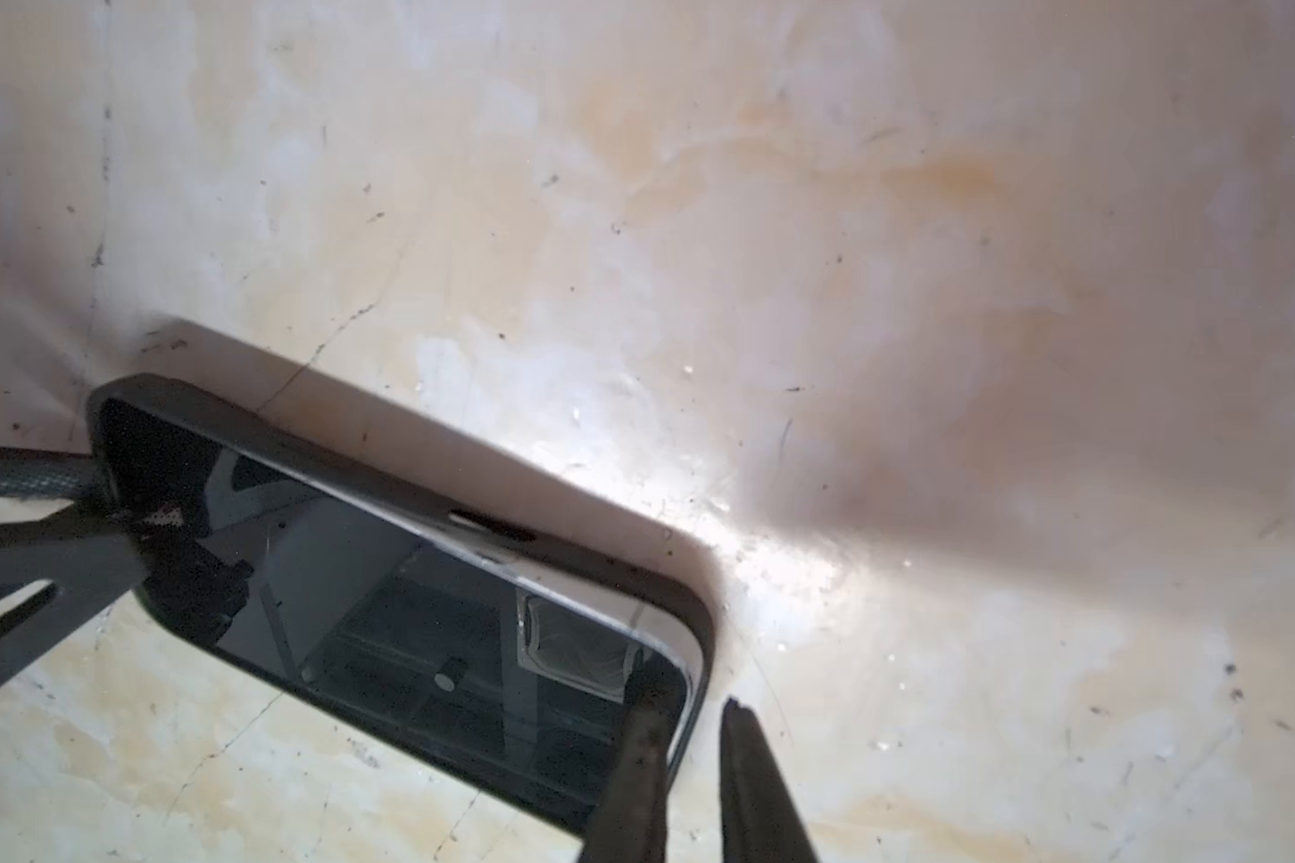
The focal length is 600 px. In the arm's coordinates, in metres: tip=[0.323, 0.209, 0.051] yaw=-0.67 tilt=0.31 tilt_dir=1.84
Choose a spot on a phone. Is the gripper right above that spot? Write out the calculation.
Phone: at (396, 584)
Where the gripper would land: (728, 617)
Gap right in the image ≈ -0.080 m
Gap up in the image ≈ -0.001 m
Image right, in the arm's axes = (cos(yaw), sin(yaw)) = (cos(-0.67), sin(-0.67)) = (0.784, -0.621)
Image up, in the arm's axes = (-sin(yaw), cos(yaw)) = (0.621, 0.784)
Move = gap right × image right + gap up × image up = -0.080 × (0.784, -0.621) + (-0.001) × (0.621, 0.784) = (-0.063, 0.049) m
Goal = tip + move = (0.323, 0.209) + (-0.063, 0.049) = (0.260, 0.258) m
Length of the move = √((-0.063)² + 0.049²) = 0.080 m
Lined up (within 0.02 m)? 0.080 ≥ 0.02, so no
